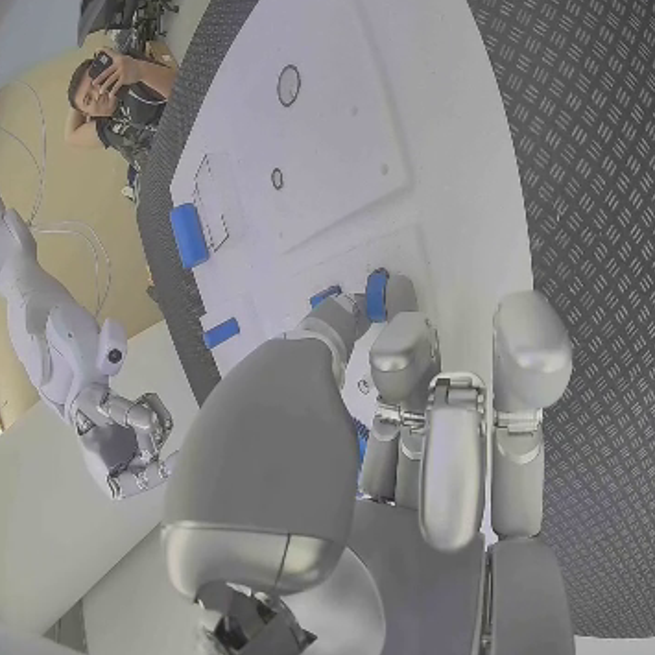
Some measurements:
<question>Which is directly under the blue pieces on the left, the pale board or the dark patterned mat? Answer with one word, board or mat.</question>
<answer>Board</answer>
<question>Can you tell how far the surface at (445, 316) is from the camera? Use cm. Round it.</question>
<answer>Maybe 13 centimetres.</answer>
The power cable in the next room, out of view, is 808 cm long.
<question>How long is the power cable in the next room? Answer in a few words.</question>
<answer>808 cm long</answer>
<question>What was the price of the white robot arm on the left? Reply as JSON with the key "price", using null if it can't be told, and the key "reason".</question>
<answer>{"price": null, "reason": "The photo can't show what the arm cost."}</answer>
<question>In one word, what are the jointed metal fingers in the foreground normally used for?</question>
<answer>Grasping</answer>
